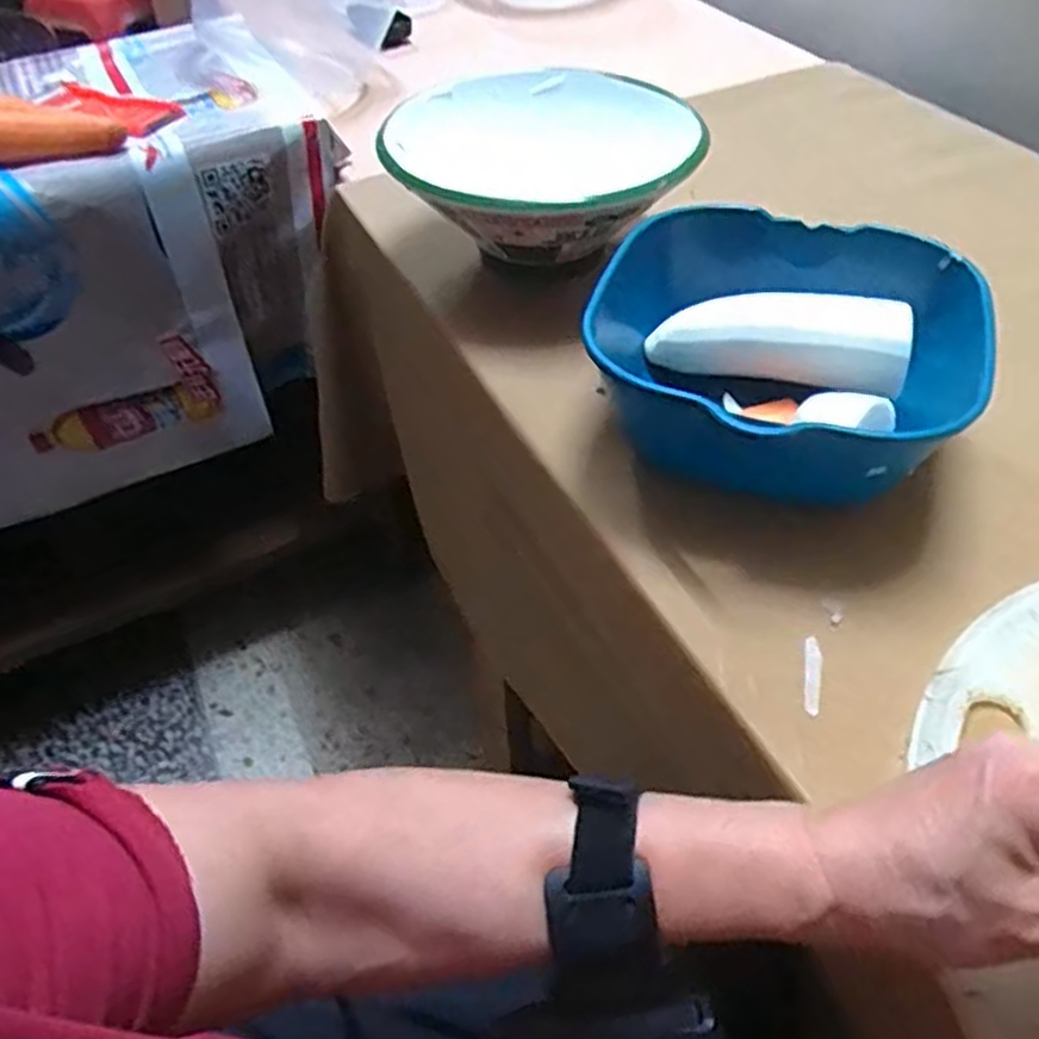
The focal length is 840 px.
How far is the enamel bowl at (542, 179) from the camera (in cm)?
64.2
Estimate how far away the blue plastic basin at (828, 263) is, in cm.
51.5
